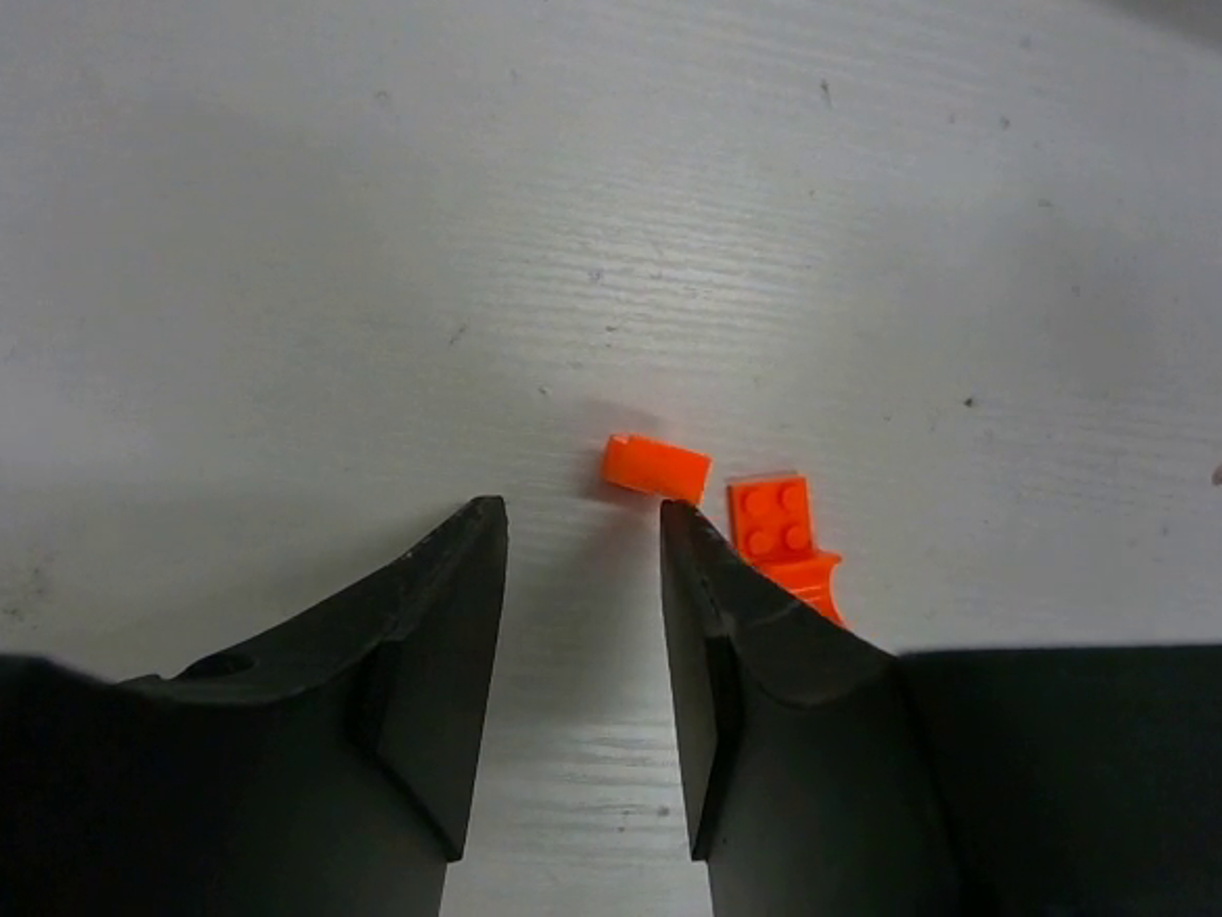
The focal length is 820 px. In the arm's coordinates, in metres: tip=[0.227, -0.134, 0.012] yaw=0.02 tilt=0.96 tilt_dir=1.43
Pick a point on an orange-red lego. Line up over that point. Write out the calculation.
Orange-red lego: at (636, 462)
Where the gripper would land: (584, 513)
Error right in the image: about 0.008 m
Error up in the image: about 0.010 m
Image right, in the arm's axes = (cos(yaw), sin(yaw)) = (cos(0.02), sin(0.02)) = (1.000, 0.020)
Image up, in the arm's axes = (-sin(yaw), cos(yaw)) = (-0.020, 1.000)
Move = error right * image right + error up * image up = 0.008 * (1.000, 0.020) + 0.010 * (-0.020, 1.000) = (0.008, 0.010) m
New position = tip + move = (0.227, -0.134) + (0.008, 0.010) = (0.235, -0.124) m
Length of the move = sqrt(0.008^2 + 0.010^2) = 0.013 m
Lined up before moving (within 0.02 m)? 0.013 < 0.02, so yes
